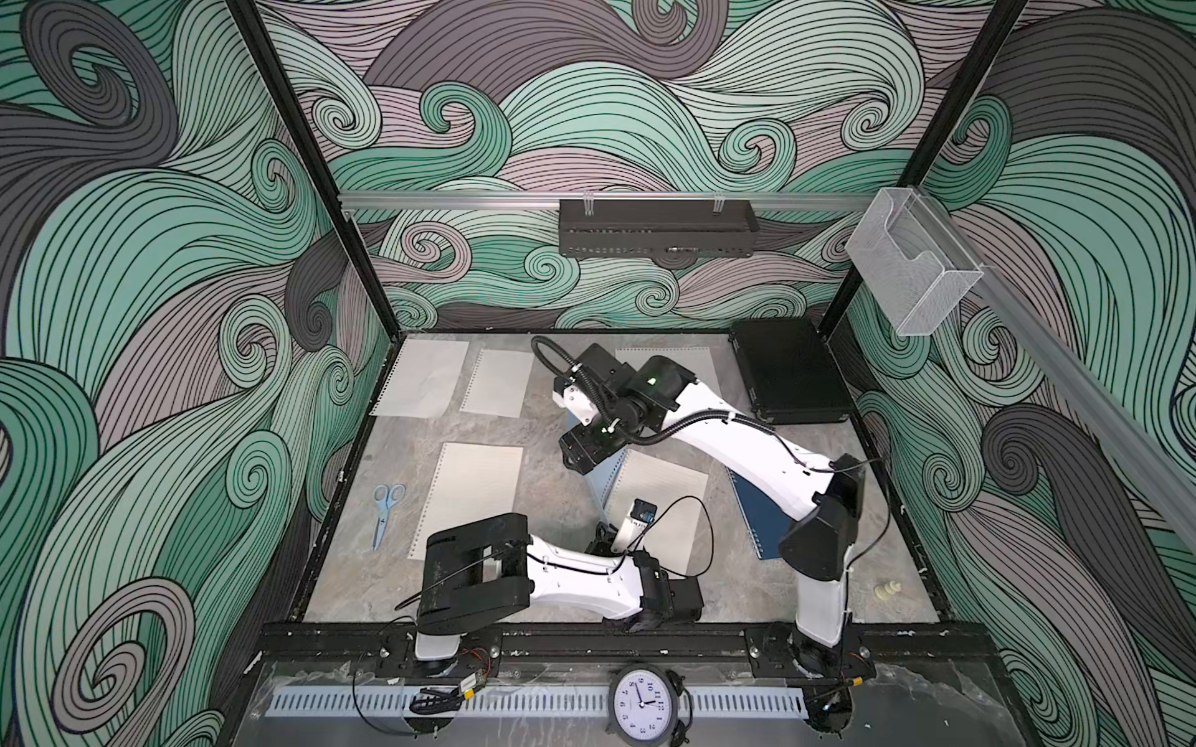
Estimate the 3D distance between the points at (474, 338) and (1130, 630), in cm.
126.0
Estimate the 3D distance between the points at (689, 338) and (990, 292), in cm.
61.3
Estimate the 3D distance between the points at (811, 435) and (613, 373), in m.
0.655
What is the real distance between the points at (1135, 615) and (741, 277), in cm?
85.1
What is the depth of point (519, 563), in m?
0.464
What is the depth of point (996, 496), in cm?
75.7
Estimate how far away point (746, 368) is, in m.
1.099
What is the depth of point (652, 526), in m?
0.701
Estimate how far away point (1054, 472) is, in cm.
66.2
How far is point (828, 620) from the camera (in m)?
0.595
